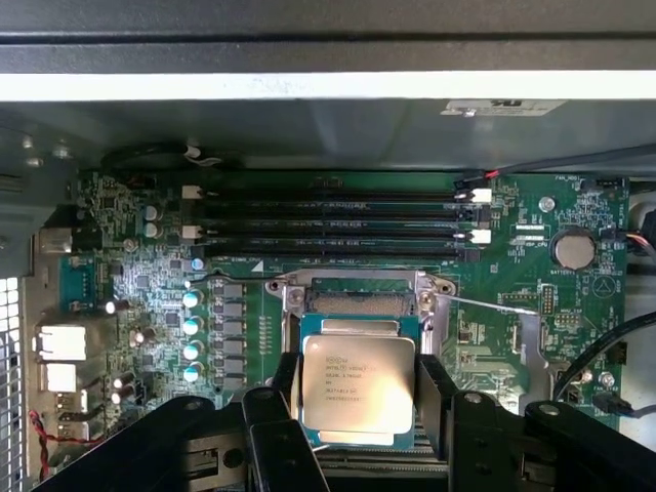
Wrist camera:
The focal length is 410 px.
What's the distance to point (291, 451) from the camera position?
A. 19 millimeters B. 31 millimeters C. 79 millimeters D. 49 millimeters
C
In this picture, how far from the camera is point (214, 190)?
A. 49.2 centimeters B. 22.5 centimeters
B
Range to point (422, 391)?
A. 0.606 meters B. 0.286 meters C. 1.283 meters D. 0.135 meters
D
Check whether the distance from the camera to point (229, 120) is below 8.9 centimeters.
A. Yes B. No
B
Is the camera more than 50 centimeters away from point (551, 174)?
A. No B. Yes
A
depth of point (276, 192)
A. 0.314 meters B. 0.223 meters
B
